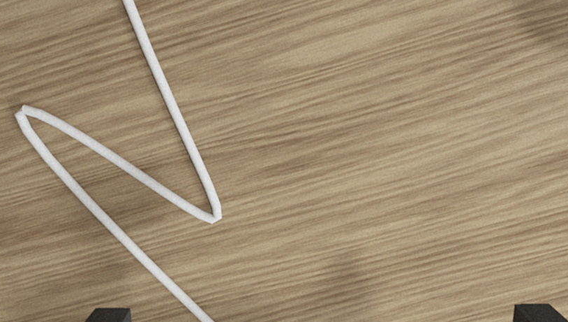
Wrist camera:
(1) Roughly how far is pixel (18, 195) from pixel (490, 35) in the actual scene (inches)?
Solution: approx 10.5 in
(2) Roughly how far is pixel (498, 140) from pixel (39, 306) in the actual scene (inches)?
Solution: approx 11.0 in
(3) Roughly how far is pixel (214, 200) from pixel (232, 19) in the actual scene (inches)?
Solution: approx 3.8 in
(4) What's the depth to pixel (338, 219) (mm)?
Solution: Roughly 268 mm.
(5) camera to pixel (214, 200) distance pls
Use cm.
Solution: Approximately 26.1 cm.
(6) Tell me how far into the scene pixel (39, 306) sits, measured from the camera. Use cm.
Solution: Roughly 28.5 cm.
